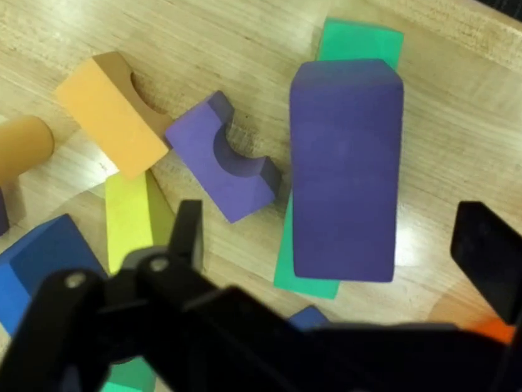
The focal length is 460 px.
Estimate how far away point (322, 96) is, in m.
0.150
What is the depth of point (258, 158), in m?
0.320
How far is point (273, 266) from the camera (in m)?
0.352
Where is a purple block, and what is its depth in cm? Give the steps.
Pixel: (347, 172)
Endpoints: (293, 170), (398, 170)
Size in pixels = 398 - 293 = 105 px
True size ≈ 3.5 cm
Depth = focal length * true size / size in pixels = 460 * 3.5 / 105 = 15.3 cm
